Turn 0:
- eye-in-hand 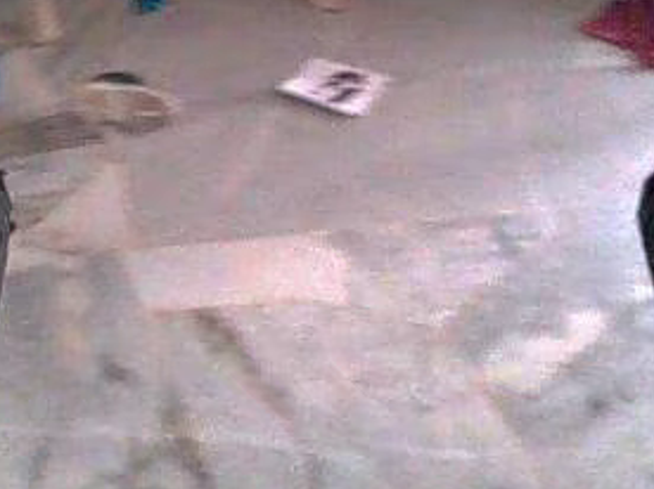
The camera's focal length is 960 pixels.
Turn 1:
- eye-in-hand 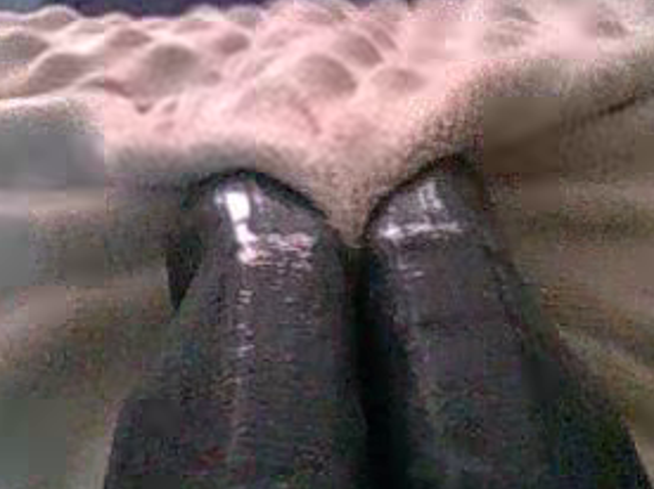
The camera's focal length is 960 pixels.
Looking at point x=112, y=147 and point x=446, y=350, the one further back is point x=112, y=147.
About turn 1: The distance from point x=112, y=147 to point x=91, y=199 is 0.6 cm.
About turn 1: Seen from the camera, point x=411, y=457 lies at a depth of 6.3 cm.
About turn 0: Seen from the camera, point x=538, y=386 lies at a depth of 106.4 cm.
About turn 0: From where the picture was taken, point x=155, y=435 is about 97.4 cm away.
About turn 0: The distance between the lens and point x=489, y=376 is 106.5 cm.
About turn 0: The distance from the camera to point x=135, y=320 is 107.8 cm.
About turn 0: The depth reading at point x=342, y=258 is 117.6 cm.
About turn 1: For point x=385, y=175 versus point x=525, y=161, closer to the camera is point x=385, y=175.
